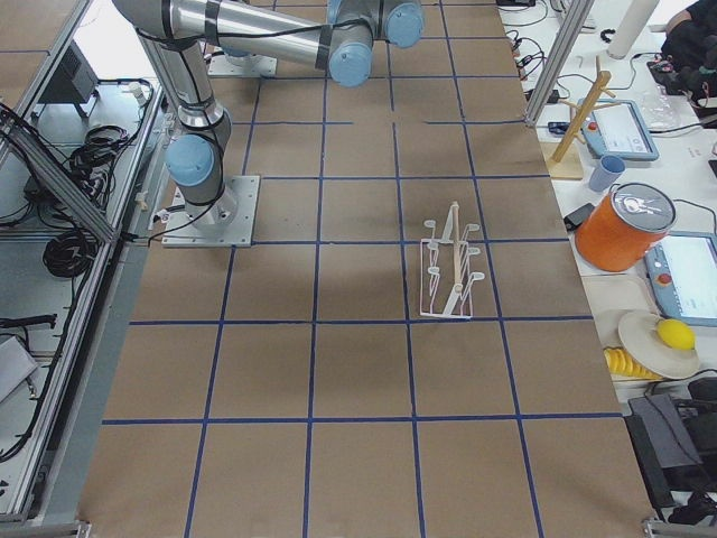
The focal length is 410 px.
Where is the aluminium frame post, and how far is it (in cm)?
(575, 22), 110.0 cm
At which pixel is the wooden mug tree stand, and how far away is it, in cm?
(579, 114), 125.5 cm
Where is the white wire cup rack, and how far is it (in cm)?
(445, 275), 111.9 cm
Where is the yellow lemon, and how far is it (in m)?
(673, 333), 1.041 m
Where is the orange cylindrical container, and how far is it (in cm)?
(632, 218), 105.7 cm
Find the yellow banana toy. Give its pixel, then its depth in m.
(620, 361), 1.042 m
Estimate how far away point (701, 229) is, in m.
1.269
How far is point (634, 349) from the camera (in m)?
1.049
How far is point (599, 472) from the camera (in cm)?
88.6
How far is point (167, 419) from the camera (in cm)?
94.5
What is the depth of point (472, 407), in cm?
95.4
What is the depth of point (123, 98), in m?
2.454
